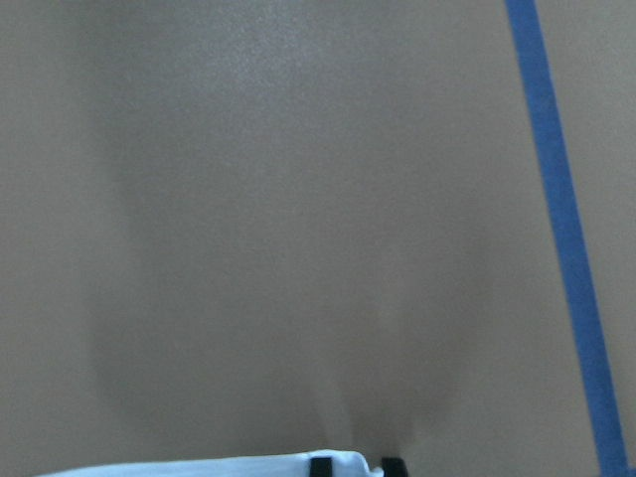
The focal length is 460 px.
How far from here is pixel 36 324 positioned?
150mm

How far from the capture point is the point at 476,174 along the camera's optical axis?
0.506ft

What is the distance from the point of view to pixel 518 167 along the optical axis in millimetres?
155

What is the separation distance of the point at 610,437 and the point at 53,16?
0.23 m

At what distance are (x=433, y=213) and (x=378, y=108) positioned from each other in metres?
0.04

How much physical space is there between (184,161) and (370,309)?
0.08m

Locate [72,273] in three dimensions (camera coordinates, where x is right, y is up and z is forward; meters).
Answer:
(-0.081, -0.012, 0.150)

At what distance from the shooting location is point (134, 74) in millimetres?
151

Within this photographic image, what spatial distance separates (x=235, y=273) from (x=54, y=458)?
8.5 cm

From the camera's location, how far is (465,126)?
154 mm

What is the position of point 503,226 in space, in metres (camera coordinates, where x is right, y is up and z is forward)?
(0.062, 0.004, 0.154)

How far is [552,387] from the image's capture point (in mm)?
155

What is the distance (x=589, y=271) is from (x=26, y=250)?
0.19 metres

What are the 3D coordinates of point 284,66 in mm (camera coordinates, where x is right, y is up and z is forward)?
(-11, 57, 152)

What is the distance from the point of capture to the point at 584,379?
0.15 metres

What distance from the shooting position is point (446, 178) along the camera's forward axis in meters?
0.15

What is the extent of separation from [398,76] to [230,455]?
0.452 ft

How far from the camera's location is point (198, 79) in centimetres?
15.1
